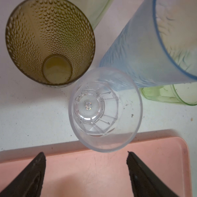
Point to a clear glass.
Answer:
[105,109]

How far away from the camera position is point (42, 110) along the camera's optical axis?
175 mm

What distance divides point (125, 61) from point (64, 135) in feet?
0.48

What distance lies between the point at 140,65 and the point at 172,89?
0.302 ft

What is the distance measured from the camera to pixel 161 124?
0.844 ft

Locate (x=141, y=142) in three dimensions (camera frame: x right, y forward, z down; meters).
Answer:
(0.085, 0.233, 0.083)

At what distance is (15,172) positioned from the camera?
156 mm

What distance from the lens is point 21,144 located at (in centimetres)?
16.3

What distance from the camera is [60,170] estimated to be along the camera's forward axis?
0.18m

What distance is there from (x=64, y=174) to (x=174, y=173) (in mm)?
233

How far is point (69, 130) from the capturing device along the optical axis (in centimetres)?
18.9

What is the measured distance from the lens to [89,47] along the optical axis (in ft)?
0.37

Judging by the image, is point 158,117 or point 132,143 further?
point 158,117

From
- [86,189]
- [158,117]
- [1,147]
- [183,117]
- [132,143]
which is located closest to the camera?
[1,147]

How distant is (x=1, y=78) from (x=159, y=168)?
33.4cm

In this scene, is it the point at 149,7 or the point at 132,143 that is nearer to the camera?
the point at 149,7

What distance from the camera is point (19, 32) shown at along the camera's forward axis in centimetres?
9.5

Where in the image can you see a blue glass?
(166,51)

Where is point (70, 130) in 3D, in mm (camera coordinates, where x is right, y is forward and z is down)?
(-51, 190, 52)
